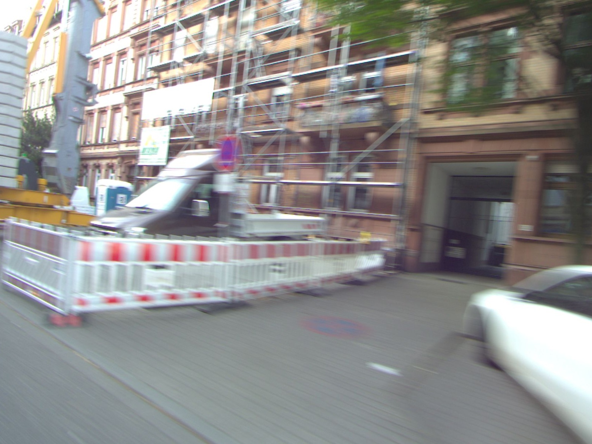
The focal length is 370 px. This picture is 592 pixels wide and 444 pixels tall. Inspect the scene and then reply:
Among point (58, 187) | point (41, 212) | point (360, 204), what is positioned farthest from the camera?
point (360, 204)

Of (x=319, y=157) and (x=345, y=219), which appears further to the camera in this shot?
(x=319, y=157)

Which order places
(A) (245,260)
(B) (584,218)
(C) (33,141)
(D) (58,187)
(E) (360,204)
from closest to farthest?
(A) (245,260) → (B) (584,218) → (D) (58,187) → (E) (360,204) → (C) (33,141)

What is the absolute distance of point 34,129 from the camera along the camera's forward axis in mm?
24475

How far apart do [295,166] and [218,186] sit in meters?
9.42

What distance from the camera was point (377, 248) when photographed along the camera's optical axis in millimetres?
10560

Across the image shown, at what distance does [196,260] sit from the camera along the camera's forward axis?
5528mm

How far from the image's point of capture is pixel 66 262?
15.1ft

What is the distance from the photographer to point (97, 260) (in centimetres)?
474

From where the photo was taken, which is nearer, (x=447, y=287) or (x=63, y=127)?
(x=447, y=287)

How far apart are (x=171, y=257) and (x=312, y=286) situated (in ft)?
10.1

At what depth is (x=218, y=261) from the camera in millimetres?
5745

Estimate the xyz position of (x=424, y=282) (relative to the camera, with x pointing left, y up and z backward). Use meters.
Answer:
(-3.75, -1.70, -10.48)

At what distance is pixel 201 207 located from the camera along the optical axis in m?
7.38

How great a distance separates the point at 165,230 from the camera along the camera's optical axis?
7196mm

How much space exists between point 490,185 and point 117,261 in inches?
600

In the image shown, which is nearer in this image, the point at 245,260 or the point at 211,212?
the point at 245,260

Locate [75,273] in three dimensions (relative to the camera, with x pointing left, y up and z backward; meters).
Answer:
(4.53, -1.03, -7.60)

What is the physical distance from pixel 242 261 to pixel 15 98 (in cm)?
913

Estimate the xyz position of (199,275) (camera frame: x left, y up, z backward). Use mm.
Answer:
(2313, -1250, -8818)

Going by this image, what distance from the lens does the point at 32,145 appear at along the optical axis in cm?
2500

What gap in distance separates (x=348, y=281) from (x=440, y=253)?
6.86m

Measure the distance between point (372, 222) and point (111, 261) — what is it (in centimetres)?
956
